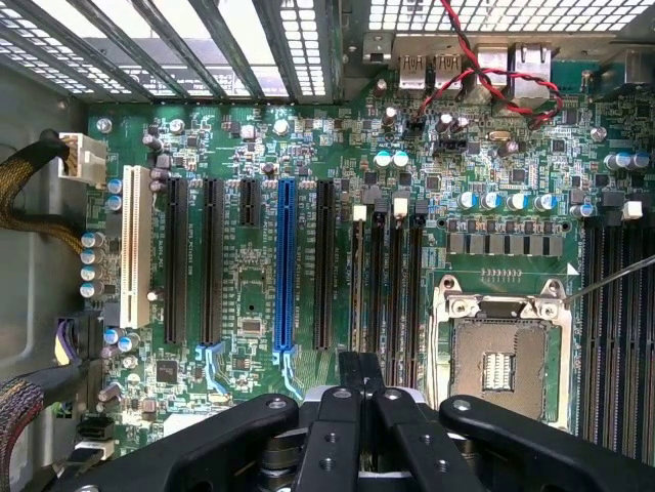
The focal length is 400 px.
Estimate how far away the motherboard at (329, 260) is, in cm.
21.5
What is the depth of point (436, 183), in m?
0.217
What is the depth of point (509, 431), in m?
0.092
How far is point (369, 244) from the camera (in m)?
0.217
